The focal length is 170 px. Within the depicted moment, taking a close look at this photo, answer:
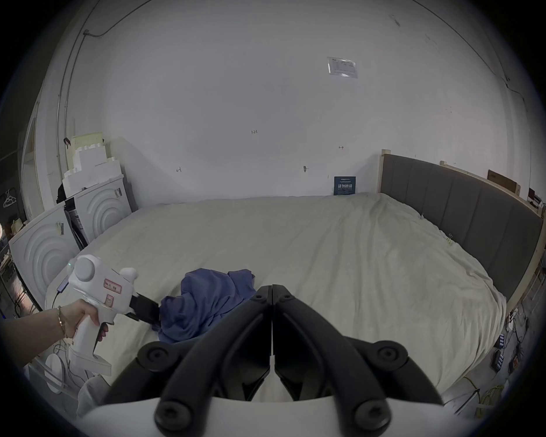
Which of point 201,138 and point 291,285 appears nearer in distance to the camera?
point 291,285

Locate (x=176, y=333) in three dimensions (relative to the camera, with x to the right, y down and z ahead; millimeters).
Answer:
(-185, 222, 232)

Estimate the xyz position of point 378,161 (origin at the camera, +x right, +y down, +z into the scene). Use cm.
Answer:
(81.5, -44.1, 106.9)

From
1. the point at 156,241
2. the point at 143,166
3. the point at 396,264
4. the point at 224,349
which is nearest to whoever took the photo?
the point at 224,349

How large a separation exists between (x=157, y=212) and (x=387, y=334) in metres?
1.332

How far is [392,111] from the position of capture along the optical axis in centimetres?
88.7

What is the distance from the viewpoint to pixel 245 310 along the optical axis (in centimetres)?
7.7

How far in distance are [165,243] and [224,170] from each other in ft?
2.313

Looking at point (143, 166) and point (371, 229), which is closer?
point (371, 229)

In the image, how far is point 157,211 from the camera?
1.014 metres

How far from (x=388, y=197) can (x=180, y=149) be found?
4.981 ft

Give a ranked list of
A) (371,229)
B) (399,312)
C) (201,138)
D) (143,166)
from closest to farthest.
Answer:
(399,312)
(371,229)
(201,138)
(143,166)

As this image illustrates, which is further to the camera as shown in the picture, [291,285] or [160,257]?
[160,257]

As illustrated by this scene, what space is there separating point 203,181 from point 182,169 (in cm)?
20.8

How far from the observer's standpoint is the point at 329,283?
40.2 cm

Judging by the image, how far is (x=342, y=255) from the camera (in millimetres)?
493

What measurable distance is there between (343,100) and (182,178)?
1357 millimetres

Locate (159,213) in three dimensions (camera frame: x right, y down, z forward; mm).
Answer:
(-779, -32, 967)

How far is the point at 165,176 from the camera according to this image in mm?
1171

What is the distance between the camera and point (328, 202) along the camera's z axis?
92.8cm

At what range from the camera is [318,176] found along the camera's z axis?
114.7 cm

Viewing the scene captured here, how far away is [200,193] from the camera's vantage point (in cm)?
122.0

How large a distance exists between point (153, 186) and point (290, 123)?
1258mm
